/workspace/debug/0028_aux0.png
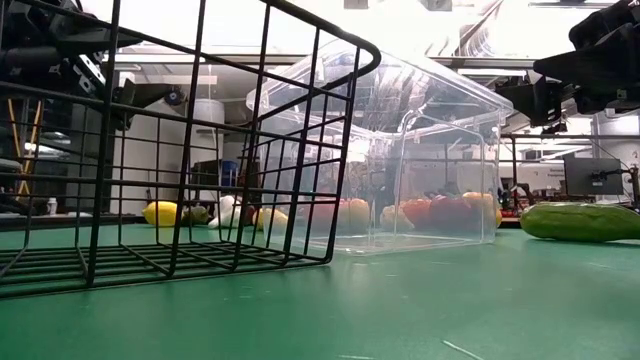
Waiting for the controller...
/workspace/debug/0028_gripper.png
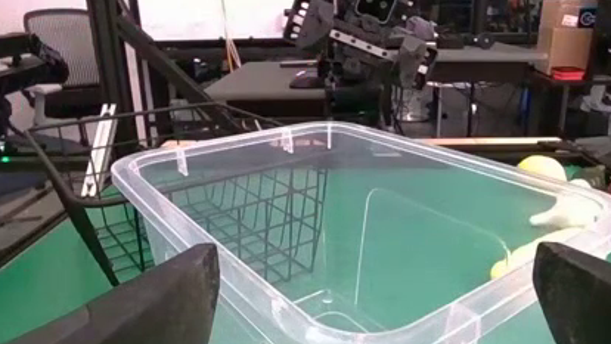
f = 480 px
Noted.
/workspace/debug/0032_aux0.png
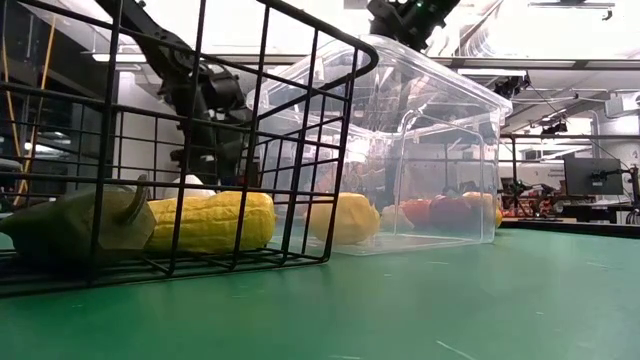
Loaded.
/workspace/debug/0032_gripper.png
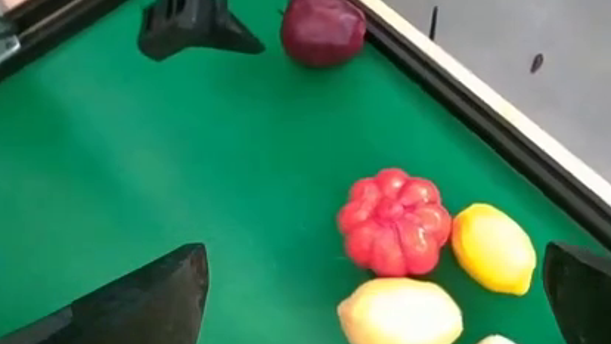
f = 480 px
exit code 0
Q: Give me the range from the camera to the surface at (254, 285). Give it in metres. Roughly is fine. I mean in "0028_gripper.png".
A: around 0.16 m
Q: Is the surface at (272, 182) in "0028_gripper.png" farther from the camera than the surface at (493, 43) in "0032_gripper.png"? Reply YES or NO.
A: NO
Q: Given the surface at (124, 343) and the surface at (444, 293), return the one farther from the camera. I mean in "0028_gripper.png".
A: the surface at (444, 293)
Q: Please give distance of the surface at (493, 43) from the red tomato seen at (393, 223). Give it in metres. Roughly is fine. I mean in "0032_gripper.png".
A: around 1.35 m
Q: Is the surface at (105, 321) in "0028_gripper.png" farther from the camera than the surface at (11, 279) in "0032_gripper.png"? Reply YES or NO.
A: NO
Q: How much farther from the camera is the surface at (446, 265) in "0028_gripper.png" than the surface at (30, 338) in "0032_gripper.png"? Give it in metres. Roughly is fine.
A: 0.23 m
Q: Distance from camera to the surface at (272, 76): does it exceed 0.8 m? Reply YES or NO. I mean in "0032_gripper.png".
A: NO
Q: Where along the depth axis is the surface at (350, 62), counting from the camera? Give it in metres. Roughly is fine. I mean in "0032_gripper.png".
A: around 0.47 m
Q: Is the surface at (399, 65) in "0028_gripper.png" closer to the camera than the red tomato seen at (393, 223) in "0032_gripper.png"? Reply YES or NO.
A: NO
